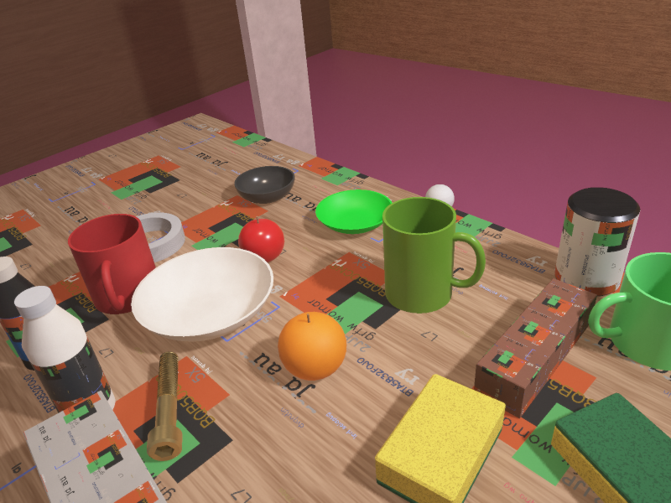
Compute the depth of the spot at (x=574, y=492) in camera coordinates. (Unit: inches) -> 18.0
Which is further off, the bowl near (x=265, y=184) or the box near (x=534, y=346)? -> bowl
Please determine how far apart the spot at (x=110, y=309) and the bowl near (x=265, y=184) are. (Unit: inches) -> 13.8
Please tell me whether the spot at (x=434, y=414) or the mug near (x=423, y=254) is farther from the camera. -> mug near (x=423, y=254)
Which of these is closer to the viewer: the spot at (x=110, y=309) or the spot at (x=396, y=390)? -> spot at (x=396, y=390)
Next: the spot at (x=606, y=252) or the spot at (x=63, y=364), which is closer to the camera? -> spot at (x=63, y=364)
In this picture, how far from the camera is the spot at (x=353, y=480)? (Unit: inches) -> 18.9
